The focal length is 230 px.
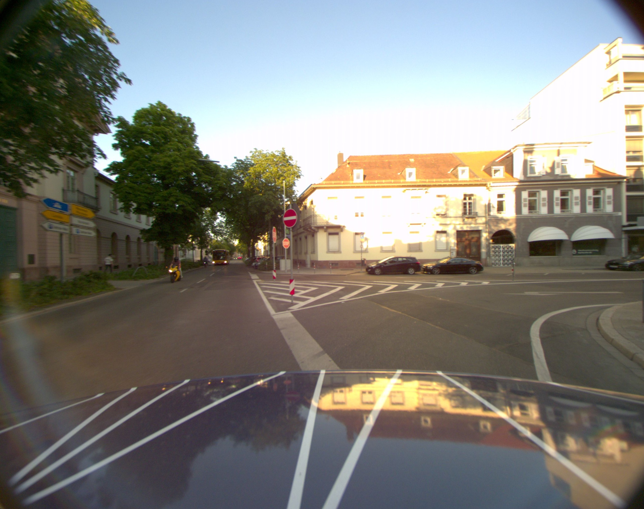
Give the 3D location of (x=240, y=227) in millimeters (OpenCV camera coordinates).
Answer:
(-12695, -4486, 34615)

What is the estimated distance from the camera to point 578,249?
22116mm

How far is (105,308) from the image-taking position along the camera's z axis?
7866 mm

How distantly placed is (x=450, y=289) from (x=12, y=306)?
1606 centimetres

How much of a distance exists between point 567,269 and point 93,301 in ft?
107

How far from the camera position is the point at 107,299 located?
32.5ft

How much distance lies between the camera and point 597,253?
22324 millimetres

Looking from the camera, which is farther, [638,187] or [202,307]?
[638,187]

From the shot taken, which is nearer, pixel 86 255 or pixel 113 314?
pixel 113 314

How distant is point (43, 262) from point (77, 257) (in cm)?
310

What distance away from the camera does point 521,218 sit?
22.1m

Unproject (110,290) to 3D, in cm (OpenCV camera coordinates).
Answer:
(-1091, 174, 1162)

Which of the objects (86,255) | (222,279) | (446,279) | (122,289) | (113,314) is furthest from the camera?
(86,255)

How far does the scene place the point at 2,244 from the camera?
1301 centimetres

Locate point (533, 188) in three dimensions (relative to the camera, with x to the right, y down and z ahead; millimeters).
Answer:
(20429, -6688, 22002)

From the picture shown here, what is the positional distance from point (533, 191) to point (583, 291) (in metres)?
17.1

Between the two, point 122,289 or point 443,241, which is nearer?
point 122,289

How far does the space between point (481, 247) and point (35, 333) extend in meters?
28.5

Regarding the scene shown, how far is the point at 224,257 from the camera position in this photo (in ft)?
141

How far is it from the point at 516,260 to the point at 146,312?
2889cm

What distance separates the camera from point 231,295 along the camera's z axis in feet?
32.0

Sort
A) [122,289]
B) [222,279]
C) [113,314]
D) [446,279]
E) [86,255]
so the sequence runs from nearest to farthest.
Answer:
[113,314], [122,289], [446,279], [222,279], [86,255]

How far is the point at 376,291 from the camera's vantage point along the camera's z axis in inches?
412
